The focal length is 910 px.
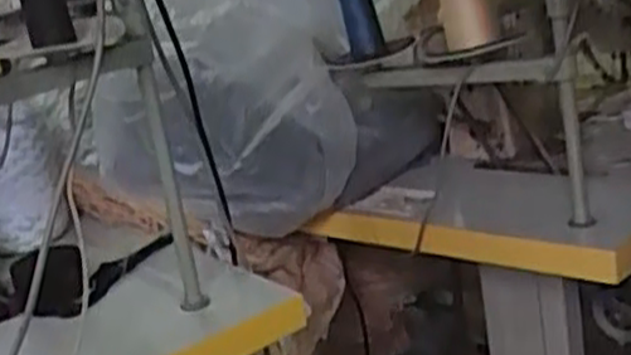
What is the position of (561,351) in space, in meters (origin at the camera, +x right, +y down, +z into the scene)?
(0.295, 0.210, 1.106)

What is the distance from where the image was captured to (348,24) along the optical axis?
1026 mm

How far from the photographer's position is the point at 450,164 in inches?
47.30

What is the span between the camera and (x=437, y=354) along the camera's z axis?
1.730m

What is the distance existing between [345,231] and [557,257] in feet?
0.896

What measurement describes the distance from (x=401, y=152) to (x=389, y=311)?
381 millimetres

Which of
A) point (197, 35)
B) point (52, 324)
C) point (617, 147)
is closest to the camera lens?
point (52, 324)

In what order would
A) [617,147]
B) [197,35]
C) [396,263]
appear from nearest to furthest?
[197,35] < [617,147] < [396,263]

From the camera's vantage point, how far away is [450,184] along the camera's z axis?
116.3cm

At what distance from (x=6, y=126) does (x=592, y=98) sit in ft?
2.756

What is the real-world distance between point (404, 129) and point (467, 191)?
11.5 centimetres

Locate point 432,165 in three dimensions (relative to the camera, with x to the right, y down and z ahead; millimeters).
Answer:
(154, -16, 1210)

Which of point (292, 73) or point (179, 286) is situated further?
point (292, 73)

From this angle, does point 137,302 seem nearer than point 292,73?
Yes

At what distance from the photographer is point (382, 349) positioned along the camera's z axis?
1.540m

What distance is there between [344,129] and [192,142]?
0.200 meters

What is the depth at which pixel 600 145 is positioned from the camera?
1205 mm

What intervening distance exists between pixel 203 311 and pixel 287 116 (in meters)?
0.310

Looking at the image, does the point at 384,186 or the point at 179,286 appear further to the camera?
the point at 384,186

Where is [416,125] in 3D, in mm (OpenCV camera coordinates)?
(128, -66, 1166)

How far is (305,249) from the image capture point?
127.9cm

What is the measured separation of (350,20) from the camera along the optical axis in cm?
102.2

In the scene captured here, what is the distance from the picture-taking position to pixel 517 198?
1.088m
